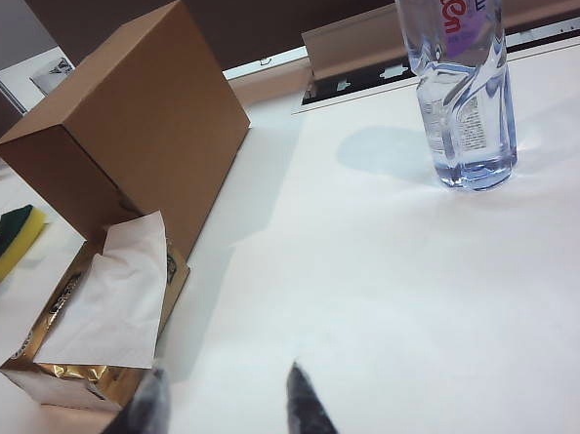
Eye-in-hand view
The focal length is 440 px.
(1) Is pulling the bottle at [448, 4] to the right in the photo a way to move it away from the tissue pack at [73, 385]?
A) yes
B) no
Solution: A)
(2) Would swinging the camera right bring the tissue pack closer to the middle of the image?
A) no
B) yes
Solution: A)
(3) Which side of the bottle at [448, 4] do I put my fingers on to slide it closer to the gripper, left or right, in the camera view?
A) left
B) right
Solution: B)
